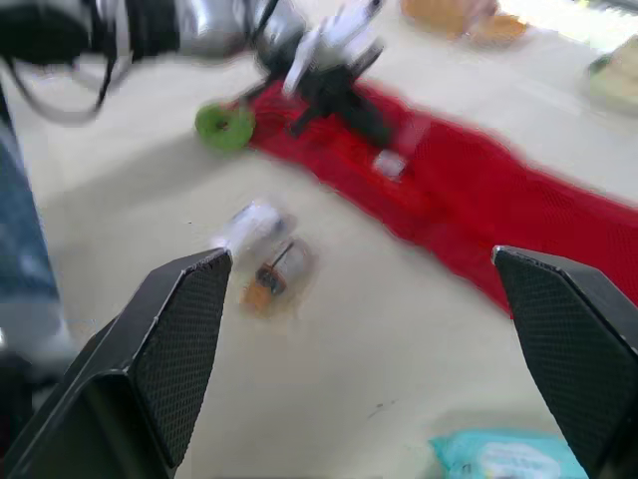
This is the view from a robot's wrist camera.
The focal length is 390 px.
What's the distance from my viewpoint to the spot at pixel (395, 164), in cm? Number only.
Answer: 39.8
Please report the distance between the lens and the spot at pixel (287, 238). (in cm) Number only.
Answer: 34.7
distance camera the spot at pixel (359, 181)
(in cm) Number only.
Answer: 39.2
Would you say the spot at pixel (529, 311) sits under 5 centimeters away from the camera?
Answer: No
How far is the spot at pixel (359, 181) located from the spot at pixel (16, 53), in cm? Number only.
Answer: 30.2
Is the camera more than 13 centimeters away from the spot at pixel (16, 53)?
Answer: Yes
